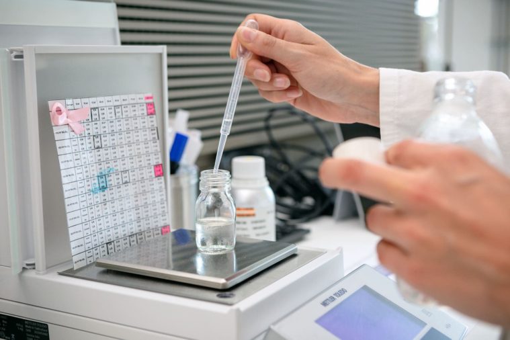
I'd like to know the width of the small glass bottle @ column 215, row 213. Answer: ~33 mm
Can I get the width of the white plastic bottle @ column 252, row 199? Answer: ~44 mm
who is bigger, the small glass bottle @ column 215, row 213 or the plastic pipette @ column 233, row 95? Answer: The plastic pipette
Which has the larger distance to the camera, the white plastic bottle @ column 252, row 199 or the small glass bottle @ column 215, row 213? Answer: The white plastic bottle
